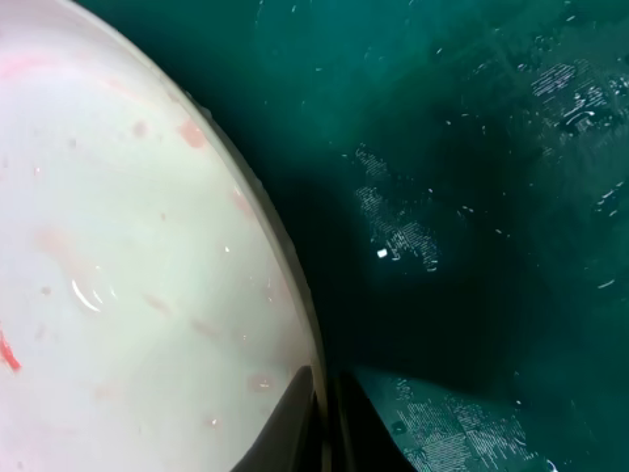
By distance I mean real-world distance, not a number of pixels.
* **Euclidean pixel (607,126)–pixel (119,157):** 10.8 cm
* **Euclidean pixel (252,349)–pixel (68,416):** 6.8 cm
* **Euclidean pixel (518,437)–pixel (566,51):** 8.5 cm
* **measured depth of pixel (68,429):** 12.6 cm
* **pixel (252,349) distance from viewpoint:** 10.0 cm
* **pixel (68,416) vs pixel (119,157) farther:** pixel (68,416)
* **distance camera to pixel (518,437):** 9.8 cm
